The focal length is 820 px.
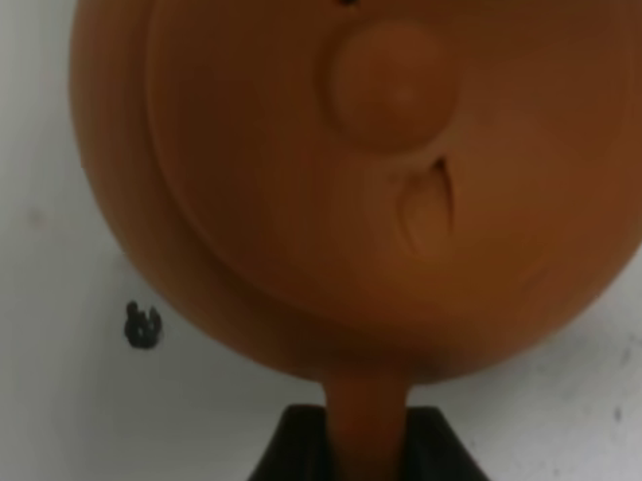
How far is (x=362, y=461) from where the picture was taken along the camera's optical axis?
10.2 centimetres

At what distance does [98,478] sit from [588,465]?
104mm

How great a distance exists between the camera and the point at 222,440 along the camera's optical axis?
0.577ft

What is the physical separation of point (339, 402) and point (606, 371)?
0.076 metres

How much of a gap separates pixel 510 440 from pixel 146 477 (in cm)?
7.9

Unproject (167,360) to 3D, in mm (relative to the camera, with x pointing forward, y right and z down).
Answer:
(178, -33, 26)

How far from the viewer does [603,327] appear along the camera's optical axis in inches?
6.16

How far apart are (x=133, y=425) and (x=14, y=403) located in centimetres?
3.0

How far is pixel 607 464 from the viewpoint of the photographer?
15.8 centimetres

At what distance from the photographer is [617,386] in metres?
0.156

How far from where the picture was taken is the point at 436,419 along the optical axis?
0.102 metres

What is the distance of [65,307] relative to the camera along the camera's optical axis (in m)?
0.185

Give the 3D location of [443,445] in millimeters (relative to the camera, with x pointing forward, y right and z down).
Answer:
(95, 14, 24)

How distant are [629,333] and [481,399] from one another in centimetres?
3.1

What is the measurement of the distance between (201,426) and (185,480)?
0.012m

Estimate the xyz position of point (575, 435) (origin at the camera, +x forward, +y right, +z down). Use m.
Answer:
(0.159, 0.049, 0.038)

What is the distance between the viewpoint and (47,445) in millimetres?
187

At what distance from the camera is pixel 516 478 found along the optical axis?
6.37 inches
